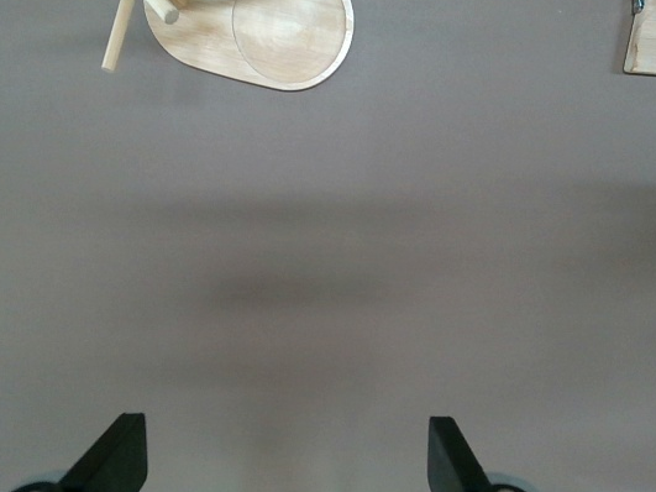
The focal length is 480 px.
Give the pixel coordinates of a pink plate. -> Not in frame.
Where in the image can you see the rack? -> <262, 22>
Distance of the surface at <122, 124> from the lens? (in m) -> ~0.527 metres.
